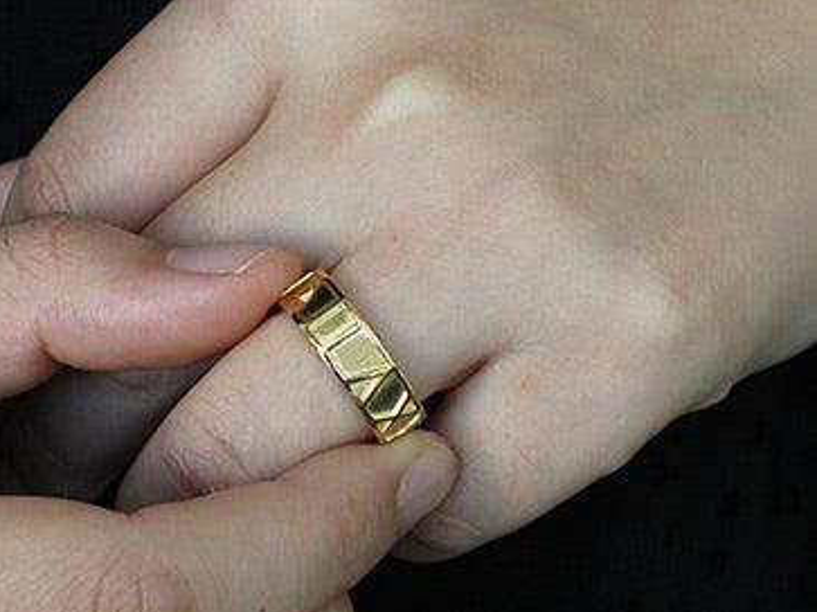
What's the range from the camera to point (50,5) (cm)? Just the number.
35
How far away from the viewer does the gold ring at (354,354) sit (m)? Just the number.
0.29
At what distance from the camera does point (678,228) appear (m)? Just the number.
0.30
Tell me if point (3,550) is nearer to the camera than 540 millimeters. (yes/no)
Yes
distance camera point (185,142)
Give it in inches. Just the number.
12
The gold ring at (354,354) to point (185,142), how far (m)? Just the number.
0.03
